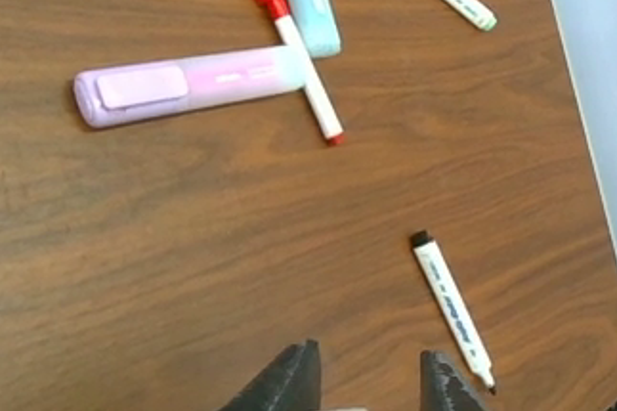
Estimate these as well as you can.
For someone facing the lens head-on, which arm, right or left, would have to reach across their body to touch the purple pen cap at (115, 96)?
left
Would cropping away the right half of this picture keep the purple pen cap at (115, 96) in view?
yes
